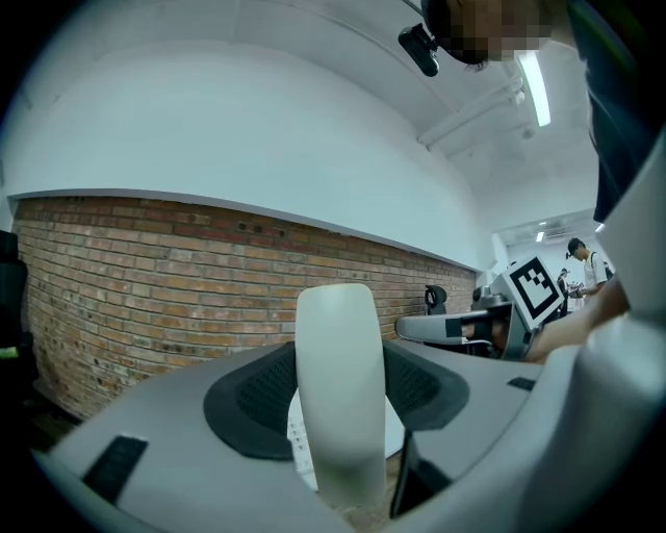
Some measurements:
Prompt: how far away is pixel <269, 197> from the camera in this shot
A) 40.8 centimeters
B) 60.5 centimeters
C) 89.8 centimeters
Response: B)

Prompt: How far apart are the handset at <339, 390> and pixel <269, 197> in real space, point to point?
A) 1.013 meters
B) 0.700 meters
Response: B)

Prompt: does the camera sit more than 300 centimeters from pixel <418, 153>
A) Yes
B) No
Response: B)

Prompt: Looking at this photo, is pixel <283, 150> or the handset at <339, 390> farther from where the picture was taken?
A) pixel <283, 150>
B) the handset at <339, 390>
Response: A)

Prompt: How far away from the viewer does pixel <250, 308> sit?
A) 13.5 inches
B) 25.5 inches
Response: B)

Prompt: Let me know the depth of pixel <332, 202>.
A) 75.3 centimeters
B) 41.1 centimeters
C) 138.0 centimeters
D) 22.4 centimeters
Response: A)

